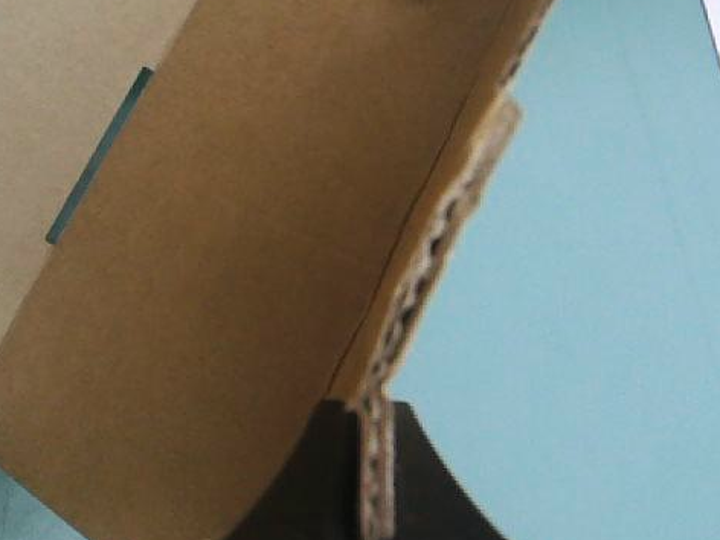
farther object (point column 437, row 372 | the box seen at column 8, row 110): point column 437, row 372
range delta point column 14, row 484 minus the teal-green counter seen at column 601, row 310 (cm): -9.4
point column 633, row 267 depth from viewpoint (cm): 34.0
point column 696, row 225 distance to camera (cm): 35.5
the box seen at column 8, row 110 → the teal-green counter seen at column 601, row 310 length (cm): 24.6
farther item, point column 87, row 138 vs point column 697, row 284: point column 697, row 284
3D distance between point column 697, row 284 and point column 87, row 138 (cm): 27.5
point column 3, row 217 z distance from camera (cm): 23.3
